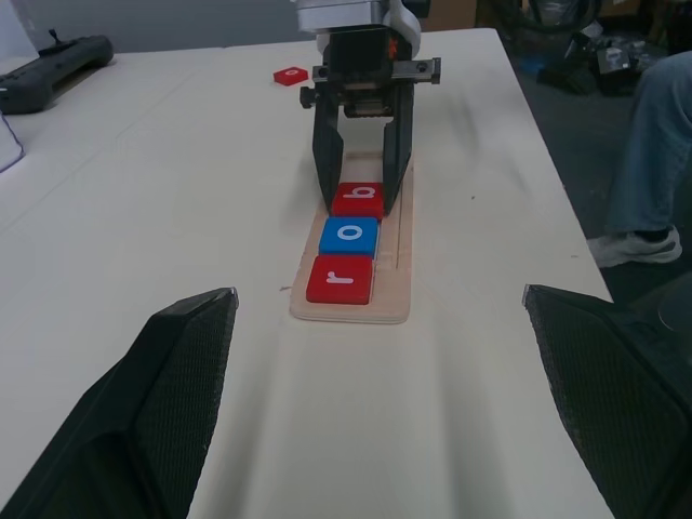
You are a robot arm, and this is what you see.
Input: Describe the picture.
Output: A robot gripper holds a red letter tile at the end of a row of red and blue tiles on a wooden tray, on a white table, with another gripper's dark fingers in the foreground.
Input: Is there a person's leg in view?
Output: Yes, a leg in jeans is visible on the right.
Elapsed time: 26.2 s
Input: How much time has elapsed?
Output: The elapsed time is 26.2 s.
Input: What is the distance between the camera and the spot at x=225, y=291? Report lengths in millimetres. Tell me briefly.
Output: 100 mm, roughly.
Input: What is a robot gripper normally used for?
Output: It is normally used for grasping and moving objects.
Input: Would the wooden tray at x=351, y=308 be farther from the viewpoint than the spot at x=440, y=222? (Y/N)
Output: N
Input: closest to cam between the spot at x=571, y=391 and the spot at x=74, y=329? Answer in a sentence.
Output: Pretty sure it's the spot at x=571, y=391.
